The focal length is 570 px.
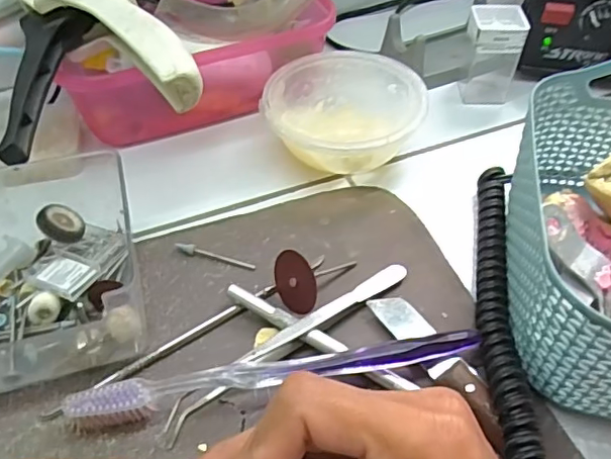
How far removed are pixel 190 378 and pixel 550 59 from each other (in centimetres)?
34.9

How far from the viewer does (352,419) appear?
162 millimetres

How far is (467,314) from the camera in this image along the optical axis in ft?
0.981

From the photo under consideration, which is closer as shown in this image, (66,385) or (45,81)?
(66,385)

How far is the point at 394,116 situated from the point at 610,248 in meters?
0.142

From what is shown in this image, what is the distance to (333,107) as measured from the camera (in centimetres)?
36.1

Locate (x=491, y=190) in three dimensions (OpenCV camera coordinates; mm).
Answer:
(113, -24, 349)

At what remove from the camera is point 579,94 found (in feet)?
1.030

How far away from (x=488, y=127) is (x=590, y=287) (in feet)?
0.520

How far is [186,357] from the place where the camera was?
0.931 ft

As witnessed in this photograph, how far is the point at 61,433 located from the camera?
25.8 cm

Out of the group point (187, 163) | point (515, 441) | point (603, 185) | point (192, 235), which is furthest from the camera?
point (187, 163)

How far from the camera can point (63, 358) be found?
273 mm

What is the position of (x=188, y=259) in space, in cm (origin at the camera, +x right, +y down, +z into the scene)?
(-6.6, 1.7, 32.4)

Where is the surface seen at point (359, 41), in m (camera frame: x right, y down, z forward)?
(0.044, -0.153, 0.468)

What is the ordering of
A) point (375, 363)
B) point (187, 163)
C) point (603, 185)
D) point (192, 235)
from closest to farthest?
point (375, 363) → point (603, 185) → point (192, 235) → point (187, 163)

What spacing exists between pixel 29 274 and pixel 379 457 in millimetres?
214

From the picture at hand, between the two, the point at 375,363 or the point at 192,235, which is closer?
the point at 375,363

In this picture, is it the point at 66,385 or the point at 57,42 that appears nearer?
the point at 66,385

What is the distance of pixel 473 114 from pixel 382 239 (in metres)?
0.138

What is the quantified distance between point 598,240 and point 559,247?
52mm

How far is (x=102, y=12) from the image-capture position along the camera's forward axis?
31.2cm

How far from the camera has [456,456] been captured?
0.159 metres
